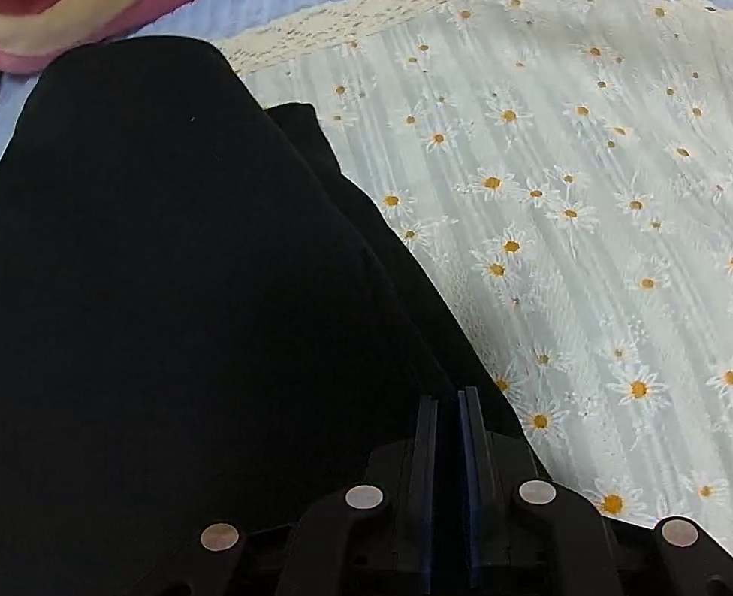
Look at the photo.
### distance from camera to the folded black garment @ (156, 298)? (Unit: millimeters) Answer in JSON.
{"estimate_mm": 132}

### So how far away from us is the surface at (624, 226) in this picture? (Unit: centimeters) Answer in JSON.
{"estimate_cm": 14.5}

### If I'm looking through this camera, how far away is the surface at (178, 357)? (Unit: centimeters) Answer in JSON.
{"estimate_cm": 12.5}

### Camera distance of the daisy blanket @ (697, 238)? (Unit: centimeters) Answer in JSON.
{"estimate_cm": 13.5}

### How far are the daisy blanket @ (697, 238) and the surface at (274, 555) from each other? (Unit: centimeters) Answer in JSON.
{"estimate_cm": 16.2}

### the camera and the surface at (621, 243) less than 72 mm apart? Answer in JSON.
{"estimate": false}

